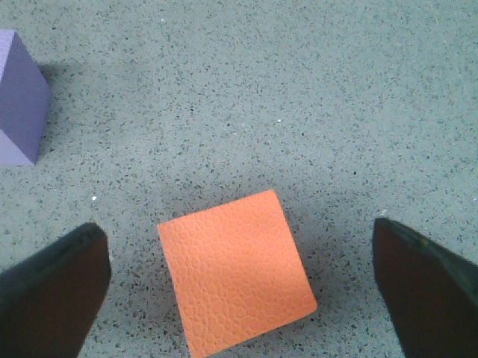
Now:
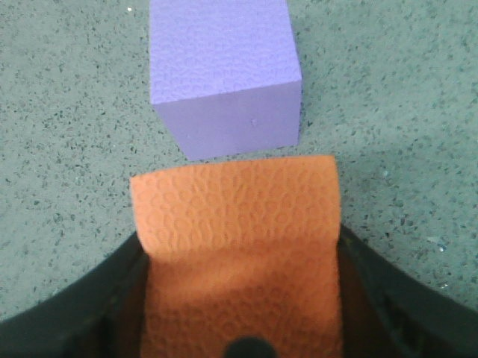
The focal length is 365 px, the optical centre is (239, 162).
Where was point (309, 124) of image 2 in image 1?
[51, 150]
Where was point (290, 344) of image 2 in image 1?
out of view
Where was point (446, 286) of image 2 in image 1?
hidden
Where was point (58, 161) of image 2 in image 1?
out of view
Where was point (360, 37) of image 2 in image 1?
[119, 89]
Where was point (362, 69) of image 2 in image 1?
[110, 114]
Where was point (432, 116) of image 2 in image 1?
[145, 160]
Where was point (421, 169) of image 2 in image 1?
[120, 199]
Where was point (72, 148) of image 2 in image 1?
out of view
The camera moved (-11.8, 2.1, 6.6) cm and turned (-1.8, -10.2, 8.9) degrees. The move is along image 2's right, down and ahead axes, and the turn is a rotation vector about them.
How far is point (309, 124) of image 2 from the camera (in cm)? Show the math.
Match in image 1: (51, 150)
Lens distortion: small
Corrected for the turn = (51, 150) rotated by (1.8, 10.2, -8.9) degrees = (126, 162)
Shift in x = 126 - 309 = -183 px
Pixels from centre = 126 - 239 = -113 px
Depth = (focal length × move right - pixels from centre × move ahead) / shift = (365 × (-11.8) - (-113) × 6.6) / (-183) = (-4307 - (-745.8)) / (-183) = -3561.2 / (-183) = 19.5 cm
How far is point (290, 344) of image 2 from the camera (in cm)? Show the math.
Match in image 1: out of view, so can't triangulate
Estimated depth ≈ 9.3 cm
